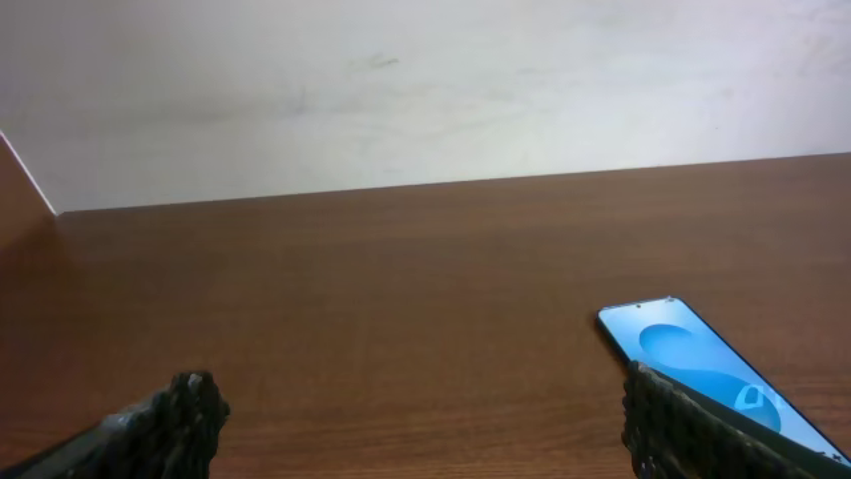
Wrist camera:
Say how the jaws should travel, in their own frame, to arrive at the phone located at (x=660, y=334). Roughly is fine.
Right 7 inches, then down 5 inches, then forward 7 inches
